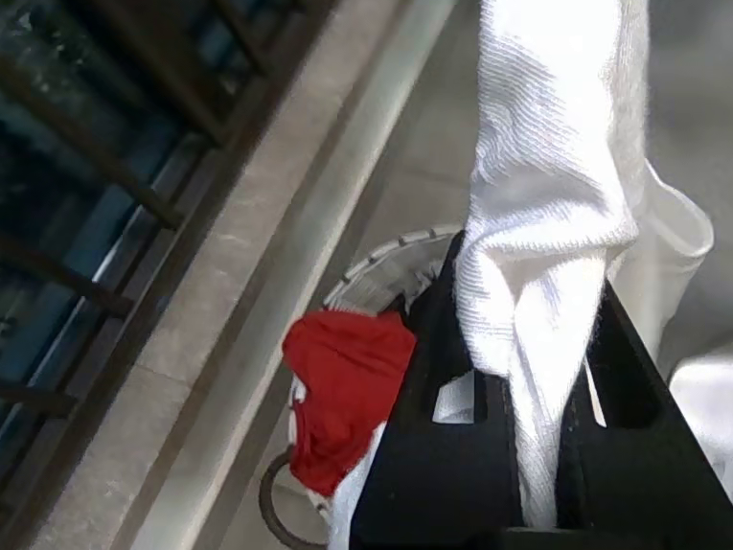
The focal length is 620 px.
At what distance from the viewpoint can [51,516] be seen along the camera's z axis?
32.26 inches

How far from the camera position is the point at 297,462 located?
27.40 inches

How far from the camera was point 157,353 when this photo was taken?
0.871 meters

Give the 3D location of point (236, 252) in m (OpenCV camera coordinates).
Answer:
(-0.175, -0.032, 0.901)

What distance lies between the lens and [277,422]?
1.074m

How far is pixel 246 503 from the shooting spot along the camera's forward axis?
3.410 feet

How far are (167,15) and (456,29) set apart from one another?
684 mm

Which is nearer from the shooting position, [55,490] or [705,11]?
[55,490]

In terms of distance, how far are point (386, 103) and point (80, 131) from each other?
56.3 cm

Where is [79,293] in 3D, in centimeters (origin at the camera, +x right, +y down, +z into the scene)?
(-33.0, 2.1, 78.6)

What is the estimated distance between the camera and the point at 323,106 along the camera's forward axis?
0.964 metres

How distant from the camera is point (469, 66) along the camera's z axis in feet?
4.161

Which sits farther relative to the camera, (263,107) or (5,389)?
(263,107)

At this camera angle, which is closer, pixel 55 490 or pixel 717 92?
pixel 55 490

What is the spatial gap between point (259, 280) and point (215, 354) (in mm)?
115

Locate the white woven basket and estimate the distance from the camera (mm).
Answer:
(384, 271), 795 mm

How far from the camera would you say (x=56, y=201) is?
30.09 inches

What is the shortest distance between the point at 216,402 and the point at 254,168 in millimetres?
340
